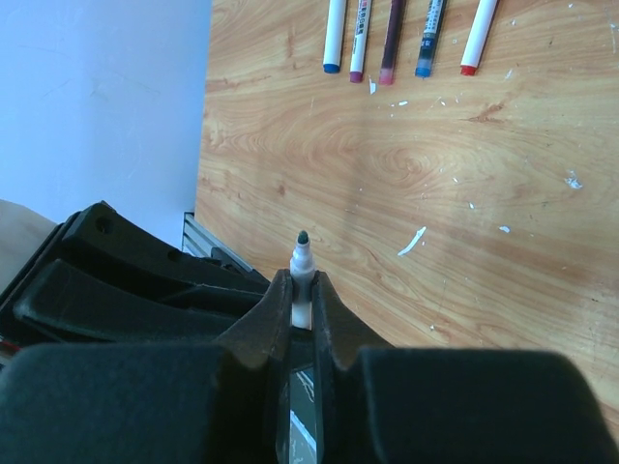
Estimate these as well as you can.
Forward gap along the gripper's pointing direction between gripper tips and the pen located at (x=428, y=41)? Report lengths in inches. Just the number. 7.2
In this wrist-cam shot, is the red cap located at (x=467, y=70) on the left or the right side of the fingers? right
Which way is the pen located at (x=428, y=41) from the gripper, left or right? right
How far forward is the red cap located at (x=467, y=70), measured from the fingertips along where the gripper points? Report lengths in inches. Just the number. 5.8
